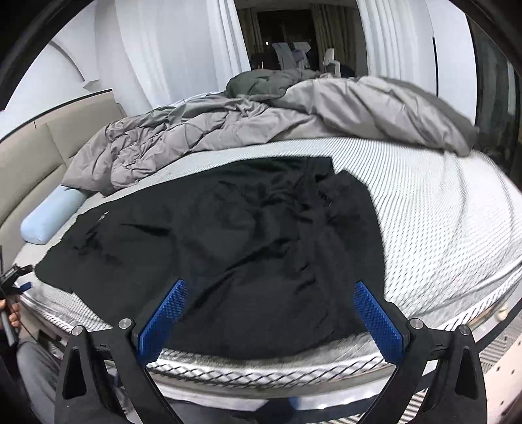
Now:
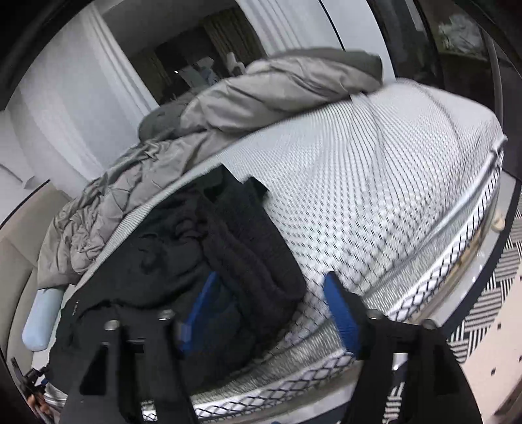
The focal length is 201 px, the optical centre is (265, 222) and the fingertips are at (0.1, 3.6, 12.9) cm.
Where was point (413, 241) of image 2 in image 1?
[465, 287]
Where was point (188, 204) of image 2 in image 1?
[288, 176]
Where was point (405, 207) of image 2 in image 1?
[469, 262]
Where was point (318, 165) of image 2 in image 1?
[413, 199]
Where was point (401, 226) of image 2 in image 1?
[463, 274]
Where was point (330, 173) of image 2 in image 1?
[423, 211]
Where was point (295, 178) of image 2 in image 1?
[393, 200]
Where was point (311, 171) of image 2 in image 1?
[408, 201]
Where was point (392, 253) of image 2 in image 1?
[452, 290]
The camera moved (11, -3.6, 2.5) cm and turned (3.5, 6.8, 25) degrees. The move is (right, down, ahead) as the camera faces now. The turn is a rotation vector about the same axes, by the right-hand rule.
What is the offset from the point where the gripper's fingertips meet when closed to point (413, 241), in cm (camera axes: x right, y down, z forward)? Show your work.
In image 1: (465, 287)
Lens distortion: too large to triangulate
Estimated depth ≈ 13.6 cm
Right of the camera ≈ 12.5 cm
Down from the camera ≈ 1.6 cm
Offset = (right, down, depth) - fingertips = (12.5, 1.6, 13.6) - (0.1, 3.6, 12.9) = (12.4, -2.0, 0.7) cm
Is that point where the fingertips would close? no
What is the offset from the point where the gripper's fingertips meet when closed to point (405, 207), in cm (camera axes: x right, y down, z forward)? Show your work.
In image 1: (469, 262)
Lens distortion: too large to triangulate
Estimated depth ≈ 15.2 cm
Right of the camera ≈ 12.9 cm
Down from the camera ≈ -1.4 cm
Offset = (right, down, depth) - fingertips = (12.9, -1.4, 15.2) - (0.1, 3.6, 12.9) = (12.8, -5.0, 2.3) cm
Is that point where the fingertips would close? no
